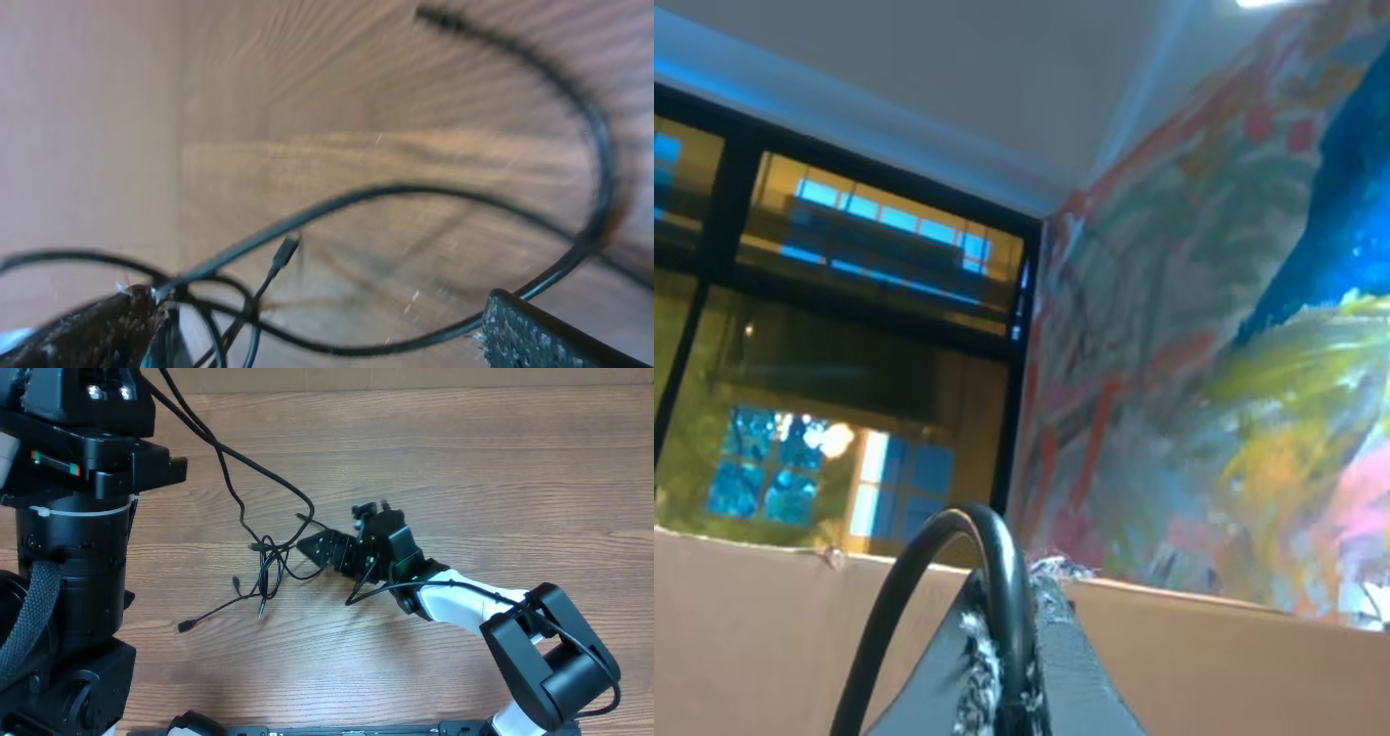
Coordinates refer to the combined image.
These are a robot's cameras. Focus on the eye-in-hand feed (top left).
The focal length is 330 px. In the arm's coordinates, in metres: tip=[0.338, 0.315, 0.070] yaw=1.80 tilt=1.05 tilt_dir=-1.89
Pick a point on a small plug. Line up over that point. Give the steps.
Small plug: at (290, 247)
Spot straight below the gripper: (481, 269)
Gap right in the image ~ -0.180 m
Gap up in the image ~ -0.014 m, after correcting for the viewing angle (in raw pixels, the point is above the landing spot)
Image right, in the arm's axes = (cos(yaw), sin(yaw)) = (cos(1.80), sin(1.80)) = (-0.227, 0.974)
Image up, in the arm's axes = (-sin(yaw), cos(yaw)) = (-0.974, -0.227)
Move = gap right * image right + gap up * image up = -0.180 * (-0.227, 0.974) + (-0.014) * (-0.974, -0.227) = (0.054, -0.172) m
New position = tip + move = (0.338, 0.315) + (0.054, -0.172) = (0.392, 0.143) m
Length of the move = sqrt(0.054**2 + (-0.172)**2) = 0.180 m
Lined up already (within 0.02 m)? 0.180 >= 0.02, so no
